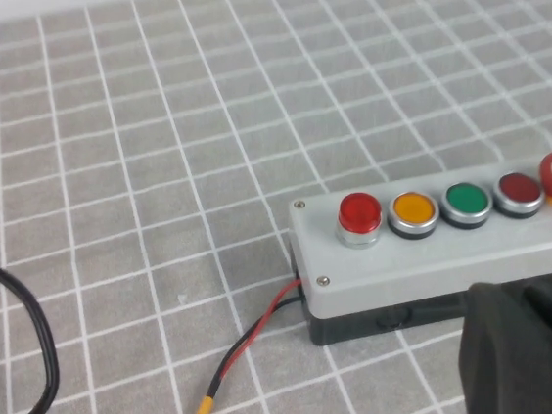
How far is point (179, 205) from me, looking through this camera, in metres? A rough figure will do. Around 0.46 metres.
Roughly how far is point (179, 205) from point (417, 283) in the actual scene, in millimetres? Best guess: 200 millimetres.
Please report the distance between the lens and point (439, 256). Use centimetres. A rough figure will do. 34 centimetres or so.
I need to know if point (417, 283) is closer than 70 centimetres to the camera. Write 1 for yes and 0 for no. 1
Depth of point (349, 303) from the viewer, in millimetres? I'd say 341 millimetres.
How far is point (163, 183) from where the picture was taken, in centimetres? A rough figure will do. Around 47 centimetres.
